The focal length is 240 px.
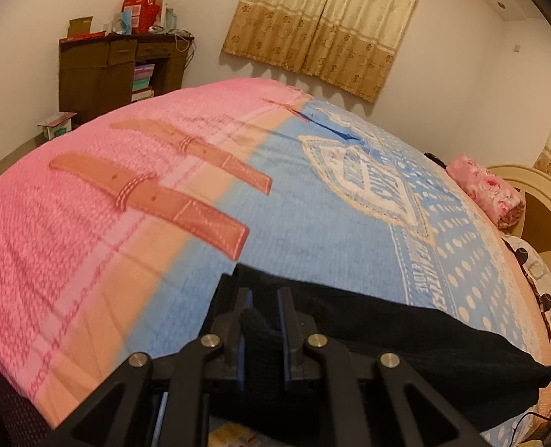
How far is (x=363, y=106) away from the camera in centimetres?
193.8

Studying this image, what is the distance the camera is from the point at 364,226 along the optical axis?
13.29 inches

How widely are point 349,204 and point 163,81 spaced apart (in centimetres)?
210.0

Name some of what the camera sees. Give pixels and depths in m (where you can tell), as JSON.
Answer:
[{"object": "pink floral pillow", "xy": [483, 191]}, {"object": "black pants", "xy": [406, 341], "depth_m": 0.176}, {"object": "brown cabinet", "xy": [115, 71], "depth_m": 1.044}]

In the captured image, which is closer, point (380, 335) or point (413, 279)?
point (380, 335)

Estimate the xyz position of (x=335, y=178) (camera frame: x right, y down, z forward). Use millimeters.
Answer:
(111, -83, 421)

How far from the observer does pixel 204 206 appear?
241 mm

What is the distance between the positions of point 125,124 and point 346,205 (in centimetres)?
36.5

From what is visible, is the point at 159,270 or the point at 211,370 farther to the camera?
the point at 159,270

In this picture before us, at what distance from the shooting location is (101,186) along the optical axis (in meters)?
0.196

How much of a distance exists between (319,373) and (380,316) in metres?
0.157

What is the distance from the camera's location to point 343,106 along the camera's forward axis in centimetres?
198.4

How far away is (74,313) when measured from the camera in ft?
0.389

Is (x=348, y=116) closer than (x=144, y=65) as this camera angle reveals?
Yes

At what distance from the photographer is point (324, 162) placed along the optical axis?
0.451 m

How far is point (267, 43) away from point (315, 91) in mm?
642

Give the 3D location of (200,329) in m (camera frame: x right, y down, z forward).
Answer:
(-0.054, 0.078, 0.155)

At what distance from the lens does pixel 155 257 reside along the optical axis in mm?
179
